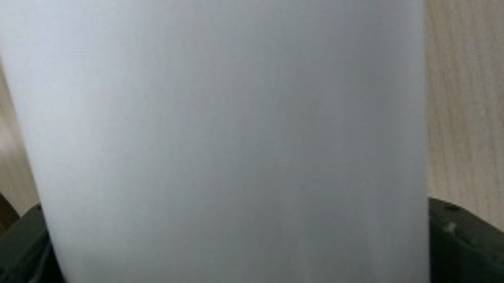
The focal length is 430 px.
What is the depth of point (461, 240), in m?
0.068
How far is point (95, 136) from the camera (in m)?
0.049
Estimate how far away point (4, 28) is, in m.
0.052
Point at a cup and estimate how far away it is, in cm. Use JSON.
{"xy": [223, 177], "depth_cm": 4.7}
